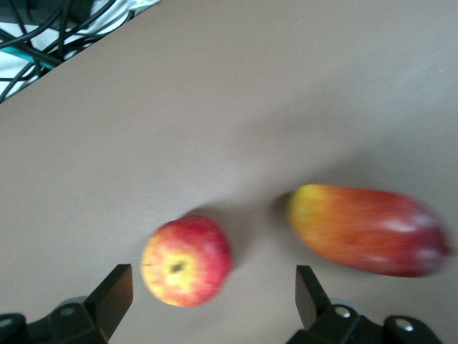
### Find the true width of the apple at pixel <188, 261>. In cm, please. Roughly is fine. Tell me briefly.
Edge to edge, the apple at pixel <188, 261> spans 7 cm.

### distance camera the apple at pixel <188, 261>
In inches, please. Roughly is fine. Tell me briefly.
The depth of the apple at pixel <188, 261> is 8 in.

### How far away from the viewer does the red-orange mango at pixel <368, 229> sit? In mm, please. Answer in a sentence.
The camera is separated from the red-orange mango at pixel <368, 229> by 198 mm.

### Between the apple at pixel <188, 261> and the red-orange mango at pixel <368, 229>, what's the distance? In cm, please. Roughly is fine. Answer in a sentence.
The straight-line distance between the apple at pixel <188, 261> and the red-orange mango at pixel <368, 229> is 13 cm.

